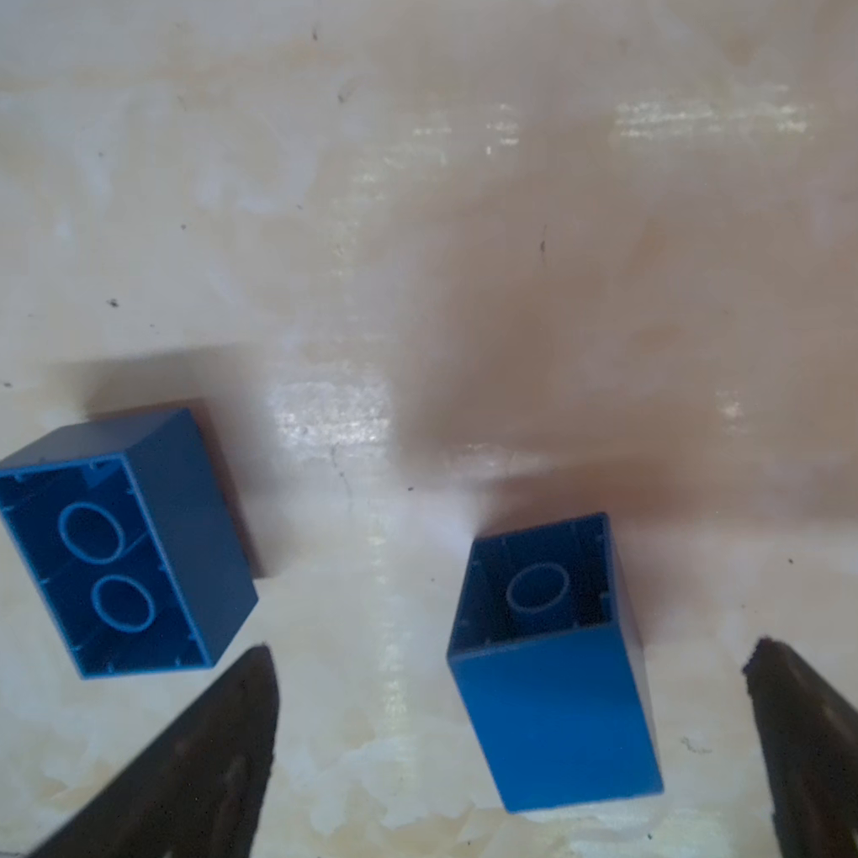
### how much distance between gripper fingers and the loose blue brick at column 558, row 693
1.2 cm

